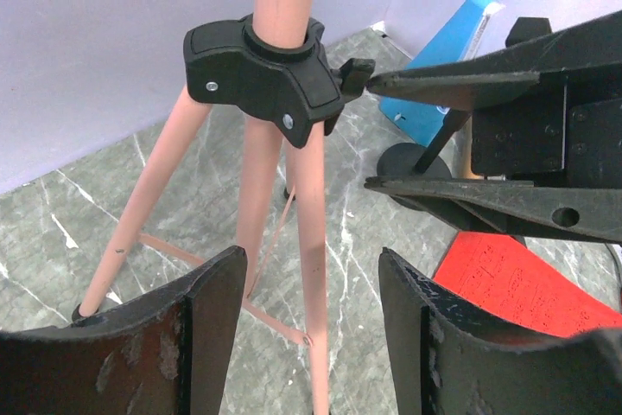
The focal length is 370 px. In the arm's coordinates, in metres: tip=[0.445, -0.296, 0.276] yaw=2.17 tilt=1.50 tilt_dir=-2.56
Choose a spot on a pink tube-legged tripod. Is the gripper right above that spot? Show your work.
Pink tube-legged tripod: at (280, 16)
Spot straight below the gripper: (261, 378)
Error right in the picture ≈ -0.024 m (measured parallel to the ground, though from here the point appears right of the landing spot)
Error up in the picture ≈ 0.050 m
Picture right, in the arm's axes = (cos(yaw), sin(yaw)) = (cos(2.17), sin(2.17)) = (-0.564, 0.826)
Picture up, in the arm's axes = (-sin(yaw), cos(yaw)) = (-0.826, -0.564)
Move = error right * picture right + error up * picture up = -0.024 * (-0.564, 0.826) + 0.050 * (-0.826, -0.564) = (-0.028, -0.048) m
Target = tip + move = (0.445, -0.296) + (-0.028, -0.048) = (0.417, -0.344) m
Length of the move = sqrt((-0.028)^2 + (-0.048)^2) = 0.056 m
Lined up (within 0.02 m)? 0.056 >= 0.02, so no
